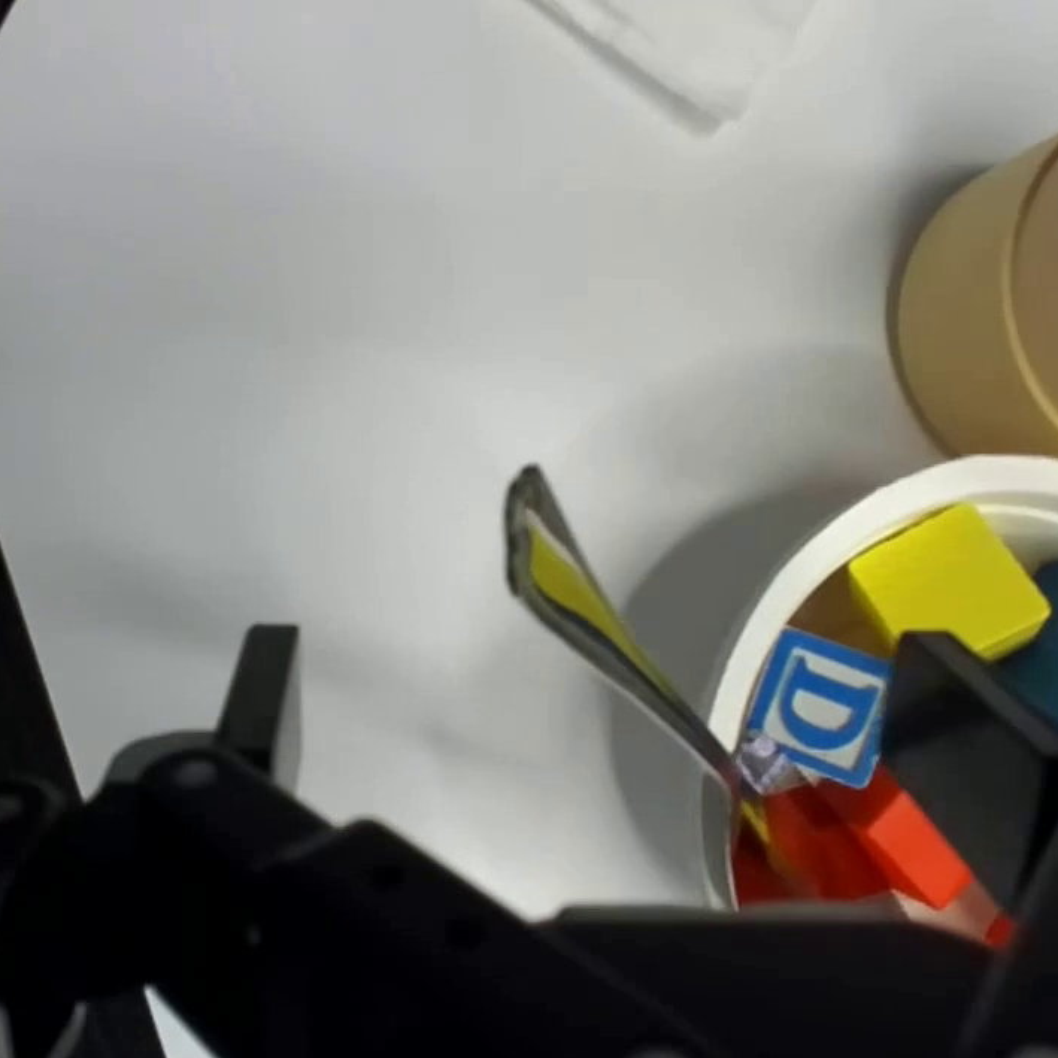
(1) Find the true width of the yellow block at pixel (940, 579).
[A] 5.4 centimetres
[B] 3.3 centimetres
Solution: [B] 3.3 centimetres
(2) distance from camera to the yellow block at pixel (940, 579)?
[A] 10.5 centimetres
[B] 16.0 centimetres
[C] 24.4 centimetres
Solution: [C] 24.4 centimetres
